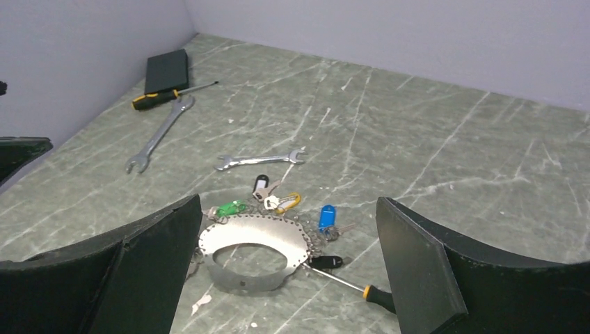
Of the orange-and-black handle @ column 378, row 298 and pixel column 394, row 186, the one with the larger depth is pixel column 394, row 186.
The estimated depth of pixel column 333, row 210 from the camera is 476 mm.
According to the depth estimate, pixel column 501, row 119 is 550 mm from the camera.
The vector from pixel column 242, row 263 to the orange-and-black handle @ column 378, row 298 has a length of 198 mm.
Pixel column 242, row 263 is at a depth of 446 mm.
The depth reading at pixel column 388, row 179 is 501 mm.
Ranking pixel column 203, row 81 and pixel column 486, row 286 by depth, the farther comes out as pixel column 203, row 81.
